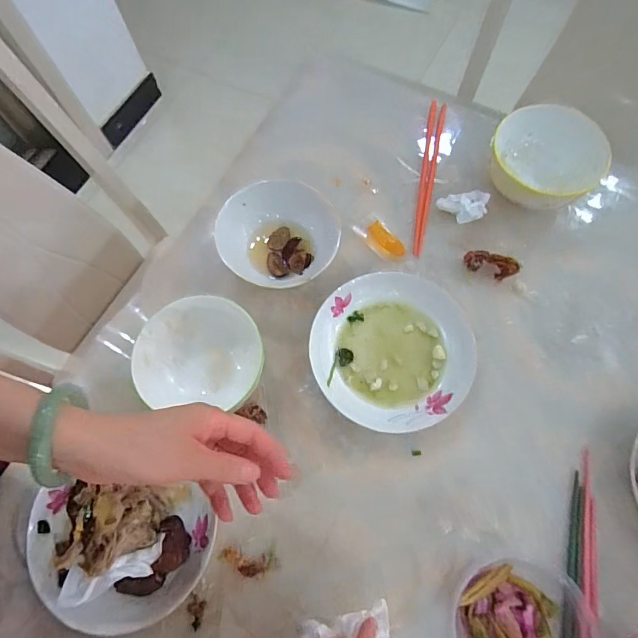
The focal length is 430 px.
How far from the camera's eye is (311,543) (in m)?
0.419

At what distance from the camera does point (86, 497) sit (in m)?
0.407

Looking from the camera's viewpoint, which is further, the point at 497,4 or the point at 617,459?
the point at 497,4

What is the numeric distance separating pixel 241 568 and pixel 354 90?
0.615 metres

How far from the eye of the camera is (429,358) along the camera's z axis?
46.2cm

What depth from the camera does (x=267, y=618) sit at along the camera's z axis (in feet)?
1.280

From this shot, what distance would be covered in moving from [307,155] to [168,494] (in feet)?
1.419

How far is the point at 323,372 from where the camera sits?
17.57 inches

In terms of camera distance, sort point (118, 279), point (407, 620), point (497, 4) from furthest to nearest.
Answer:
point (118, 279) > point (497, 4) > point (407, 620)

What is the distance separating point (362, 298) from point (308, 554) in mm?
267

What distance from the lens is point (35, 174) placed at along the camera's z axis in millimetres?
627

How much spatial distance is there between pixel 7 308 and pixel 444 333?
65.1 centimetres

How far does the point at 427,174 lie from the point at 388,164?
0.168 ft

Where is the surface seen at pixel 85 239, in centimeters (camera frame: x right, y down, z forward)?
(-39.3, -13.4, 72.4)

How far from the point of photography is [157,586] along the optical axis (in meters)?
0.387

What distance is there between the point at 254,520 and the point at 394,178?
0.426 metres

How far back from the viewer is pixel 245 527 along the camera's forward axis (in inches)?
16.43

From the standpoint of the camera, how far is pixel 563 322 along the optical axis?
0.485 meters

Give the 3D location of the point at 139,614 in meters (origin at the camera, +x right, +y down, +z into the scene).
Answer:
(-0.156, 0.257, 0.374)

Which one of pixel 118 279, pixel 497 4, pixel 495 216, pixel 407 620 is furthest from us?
pixel 118 279

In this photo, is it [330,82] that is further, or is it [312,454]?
[330,82]

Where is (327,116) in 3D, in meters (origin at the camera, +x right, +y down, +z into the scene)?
(0.012, -0.278, 0.590)
